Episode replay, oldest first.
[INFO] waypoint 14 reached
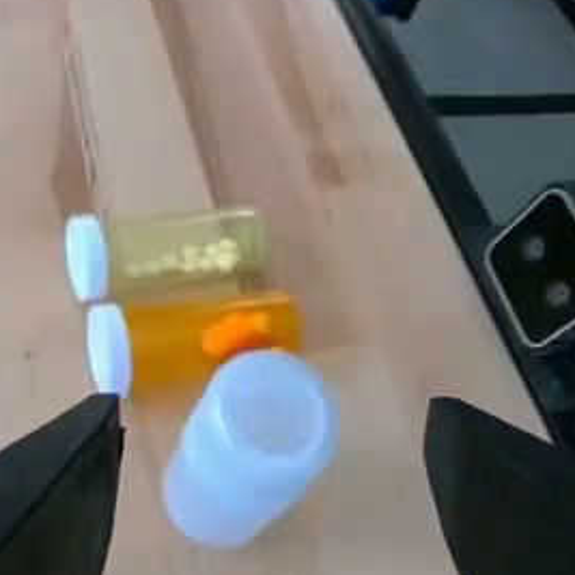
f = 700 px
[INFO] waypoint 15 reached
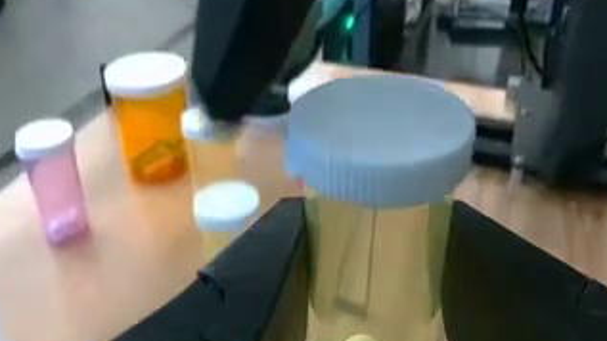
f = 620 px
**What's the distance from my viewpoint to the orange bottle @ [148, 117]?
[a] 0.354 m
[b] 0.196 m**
a

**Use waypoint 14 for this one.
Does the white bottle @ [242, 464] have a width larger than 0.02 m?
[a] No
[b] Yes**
b

